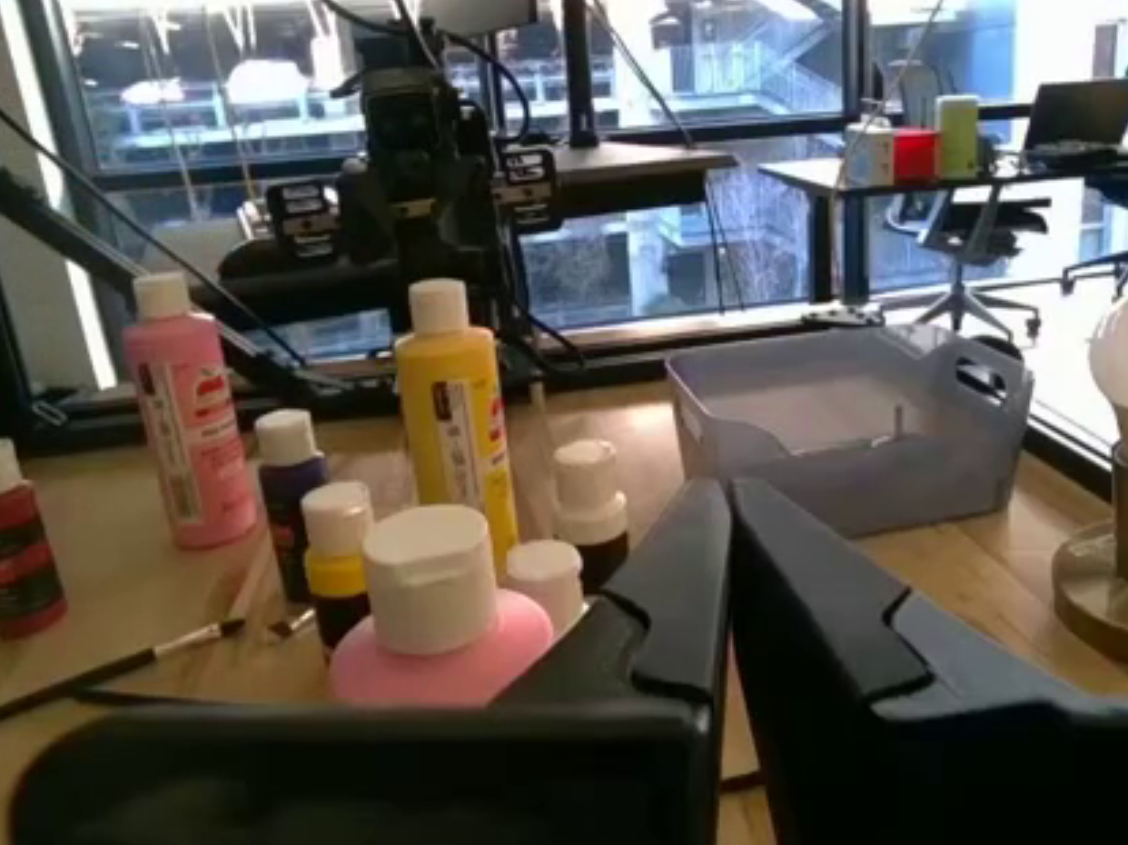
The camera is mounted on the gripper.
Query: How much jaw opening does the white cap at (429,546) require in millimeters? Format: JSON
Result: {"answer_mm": 26}
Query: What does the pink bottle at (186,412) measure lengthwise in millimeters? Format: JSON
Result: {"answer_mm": 165}
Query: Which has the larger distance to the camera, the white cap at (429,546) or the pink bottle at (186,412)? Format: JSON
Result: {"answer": "pink bottle"}
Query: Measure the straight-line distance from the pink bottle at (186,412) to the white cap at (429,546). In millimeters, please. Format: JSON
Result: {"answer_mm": 402}
